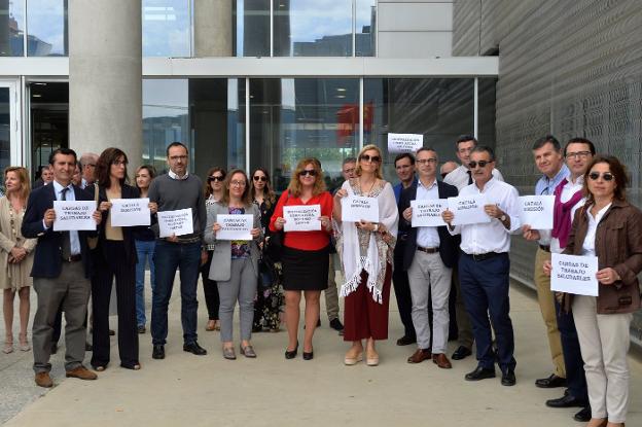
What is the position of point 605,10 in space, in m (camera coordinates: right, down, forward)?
(3.12, -2.22, 7.54)

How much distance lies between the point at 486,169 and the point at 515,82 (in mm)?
6418

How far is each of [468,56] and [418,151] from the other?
838 cm

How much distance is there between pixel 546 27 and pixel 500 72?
10.2 ft

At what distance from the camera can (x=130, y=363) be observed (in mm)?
6508

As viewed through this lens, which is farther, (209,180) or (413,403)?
(209,180)

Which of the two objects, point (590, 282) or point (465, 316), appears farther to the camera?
point (465, 316)

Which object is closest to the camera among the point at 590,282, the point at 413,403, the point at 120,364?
the point at 590,282

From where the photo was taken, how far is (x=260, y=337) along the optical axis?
7883 mm

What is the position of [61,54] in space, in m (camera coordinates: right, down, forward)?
(-5.35, -3.28, 14.15)

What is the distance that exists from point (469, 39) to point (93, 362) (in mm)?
10570

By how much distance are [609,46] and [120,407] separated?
6082mm

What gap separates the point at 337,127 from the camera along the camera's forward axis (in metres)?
13.7

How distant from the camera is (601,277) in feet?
14.4

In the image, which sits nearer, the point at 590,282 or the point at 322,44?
the point at 590,282

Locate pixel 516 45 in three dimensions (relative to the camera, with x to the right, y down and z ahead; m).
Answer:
(3.32, -2.84, 11.65)

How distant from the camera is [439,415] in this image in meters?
5.11

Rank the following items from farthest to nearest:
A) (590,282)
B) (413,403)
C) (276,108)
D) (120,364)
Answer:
(276,108), (120,364), (413,403), (590,282)

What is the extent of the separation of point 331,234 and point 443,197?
1.16 meters

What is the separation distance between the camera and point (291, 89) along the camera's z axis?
13625 mm

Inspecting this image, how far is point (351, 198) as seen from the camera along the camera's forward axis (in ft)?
20.7

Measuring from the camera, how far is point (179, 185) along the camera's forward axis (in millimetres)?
6918

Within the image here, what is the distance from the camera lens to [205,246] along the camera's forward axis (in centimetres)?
732
